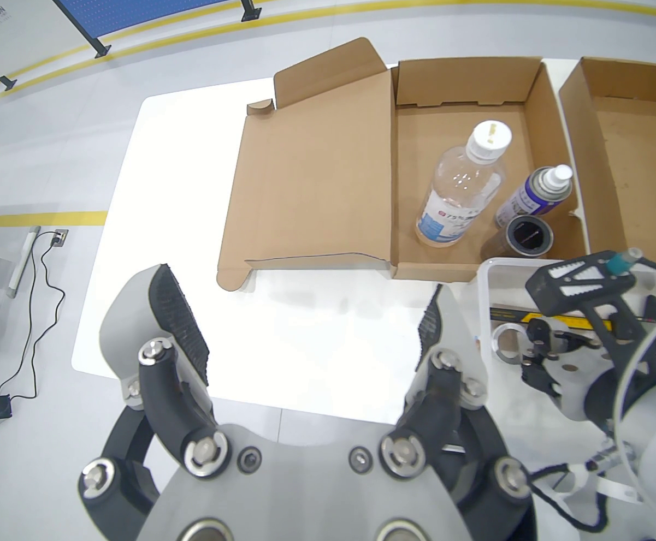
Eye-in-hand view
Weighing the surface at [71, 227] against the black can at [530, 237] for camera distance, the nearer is the black can at [530, 237].
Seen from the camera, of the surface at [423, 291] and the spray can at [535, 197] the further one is the surface at [423, 291].
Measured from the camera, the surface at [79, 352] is 42 centimeters away.
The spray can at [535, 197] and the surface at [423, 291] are 17 centimeters apart.
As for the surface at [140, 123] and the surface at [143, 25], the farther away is the surface at [143, 25].
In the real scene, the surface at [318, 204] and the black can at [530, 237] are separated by 27 centimeters, point to point.
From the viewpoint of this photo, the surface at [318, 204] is 38 centimeters away.
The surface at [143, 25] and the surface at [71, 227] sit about 197 centimeters from each other.
